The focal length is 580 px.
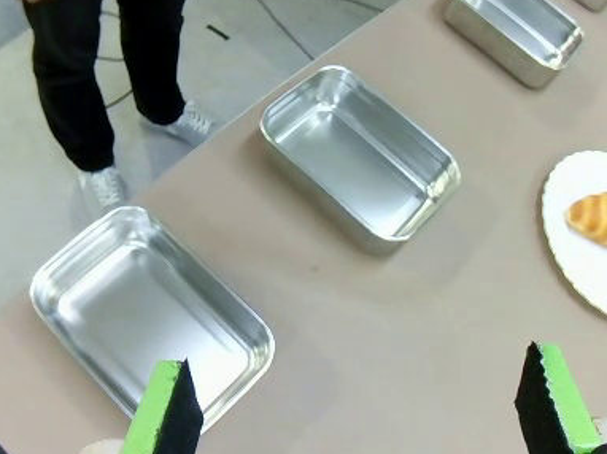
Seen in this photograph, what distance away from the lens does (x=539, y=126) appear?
0.678m

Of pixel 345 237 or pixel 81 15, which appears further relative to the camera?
pixel 81 15

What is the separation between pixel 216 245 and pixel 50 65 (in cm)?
75.6

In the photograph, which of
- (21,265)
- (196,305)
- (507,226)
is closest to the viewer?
(196,305)

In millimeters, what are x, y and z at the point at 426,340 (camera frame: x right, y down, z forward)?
(116, 108, 531)

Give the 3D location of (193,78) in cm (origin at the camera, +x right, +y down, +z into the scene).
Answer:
(-33.9, -45.3, 170.5)

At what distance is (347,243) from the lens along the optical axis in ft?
1.836

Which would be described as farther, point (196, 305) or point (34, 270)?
point (34, 270)

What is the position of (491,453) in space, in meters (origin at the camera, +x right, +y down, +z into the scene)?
(0.175, 0.213, 0.493)

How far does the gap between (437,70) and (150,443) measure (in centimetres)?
65.5

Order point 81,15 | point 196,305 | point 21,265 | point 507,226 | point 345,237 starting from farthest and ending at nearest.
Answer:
1. point 21,265
2. point 81,15
3. point 507,226
4. point 345,237
5. point 196,305

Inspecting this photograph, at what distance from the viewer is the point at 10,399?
43.0cm

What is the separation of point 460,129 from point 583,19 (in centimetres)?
37.1

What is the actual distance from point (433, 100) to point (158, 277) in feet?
1.242

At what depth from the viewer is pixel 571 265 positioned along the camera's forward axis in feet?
1.913

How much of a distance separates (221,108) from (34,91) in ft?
1.926

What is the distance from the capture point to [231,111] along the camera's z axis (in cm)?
167.7

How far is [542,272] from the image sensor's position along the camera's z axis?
1.926 ft

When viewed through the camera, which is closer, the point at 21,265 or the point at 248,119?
the point at 248,119

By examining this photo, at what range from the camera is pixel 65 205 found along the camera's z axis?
1473 mm

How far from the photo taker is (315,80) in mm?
577

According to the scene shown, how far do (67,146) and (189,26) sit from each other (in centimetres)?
68.2

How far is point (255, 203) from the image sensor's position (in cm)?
55.9
